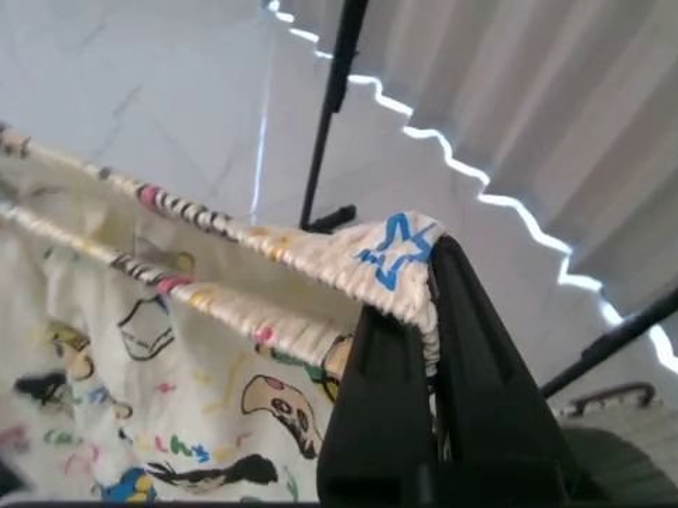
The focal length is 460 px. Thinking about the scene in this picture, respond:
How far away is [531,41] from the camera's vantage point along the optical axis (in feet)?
3.829

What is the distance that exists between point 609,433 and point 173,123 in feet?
4.712

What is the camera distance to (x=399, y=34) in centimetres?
148.8

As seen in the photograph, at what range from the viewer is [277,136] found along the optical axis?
154.9 cm

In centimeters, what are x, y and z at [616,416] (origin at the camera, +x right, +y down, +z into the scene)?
(46.8, 27.5, 72.1)

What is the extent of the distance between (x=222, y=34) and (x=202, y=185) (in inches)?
30.37

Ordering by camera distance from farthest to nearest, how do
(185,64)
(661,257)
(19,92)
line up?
(185,64), (19,92), (661,257)

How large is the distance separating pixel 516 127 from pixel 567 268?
1.581 ft

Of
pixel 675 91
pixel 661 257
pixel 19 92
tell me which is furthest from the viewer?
pixel 19 92

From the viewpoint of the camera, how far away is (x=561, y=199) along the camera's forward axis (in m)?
1.303

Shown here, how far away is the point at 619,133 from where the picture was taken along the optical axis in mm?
1089

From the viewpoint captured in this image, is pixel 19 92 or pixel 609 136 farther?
pixel 19 92

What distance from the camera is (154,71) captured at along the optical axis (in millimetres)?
1600

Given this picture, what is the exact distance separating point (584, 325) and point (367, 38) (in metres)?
1.208

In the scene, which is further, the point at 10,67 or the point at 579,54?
the point at 10,67

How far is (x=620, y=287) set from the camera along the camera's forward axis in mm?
1305

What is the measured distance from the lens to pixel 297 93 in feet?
5.525

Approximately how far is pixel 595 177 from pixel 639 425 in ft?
2.346

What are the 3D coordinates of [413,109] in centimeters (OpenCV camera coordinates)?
(26.9, -51.6, 160.9)

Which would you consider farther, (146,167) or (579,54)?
(146,167)

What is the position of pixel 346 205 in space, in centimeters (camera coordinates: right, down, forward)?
(3.0, -15.2, 143.2)

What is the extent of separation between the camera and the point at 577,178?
123.9 cm

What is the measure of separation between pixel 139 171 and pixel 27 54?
0.595 metres
